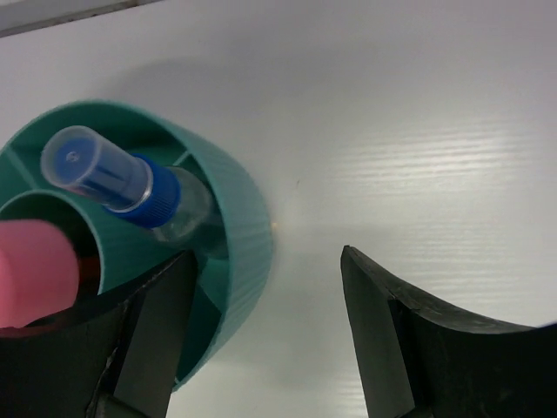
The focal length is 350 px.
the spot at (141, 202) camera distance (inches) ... 4.6
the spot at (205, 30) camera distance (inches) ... 10.0
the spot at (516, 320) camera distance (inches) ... 8.0
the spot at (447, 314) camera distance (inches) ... 3.1
